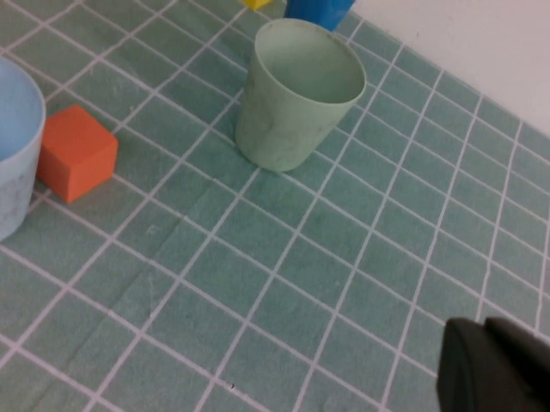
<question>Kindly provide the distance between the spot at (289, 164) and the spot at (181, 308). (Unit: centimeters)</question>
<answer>Approximately 13.8 cm.</answer>
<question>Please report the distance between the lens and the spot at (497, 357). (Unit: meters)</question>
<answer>The depth is 0.094 m.</answer>
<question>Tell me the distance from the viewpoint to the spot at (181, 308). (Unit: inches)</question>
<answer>Maybe 12.2 in.</answer>
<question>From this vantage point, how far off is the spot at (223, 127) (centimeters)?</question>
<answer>It's about 40.3 cm away.</answer>
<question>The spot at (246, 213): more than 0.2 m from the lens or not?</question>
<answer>yes</answer>
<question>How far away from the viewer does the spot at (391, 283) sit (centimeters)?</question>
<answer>It's roughly 38.0 cm from the lens.</answer>
